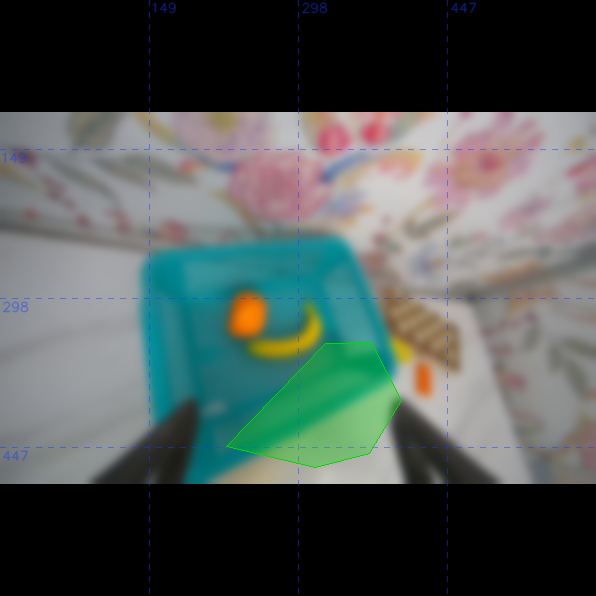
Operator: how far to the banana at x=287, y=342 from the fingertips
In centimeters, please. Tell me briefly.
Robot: Close to 28.7 cm.
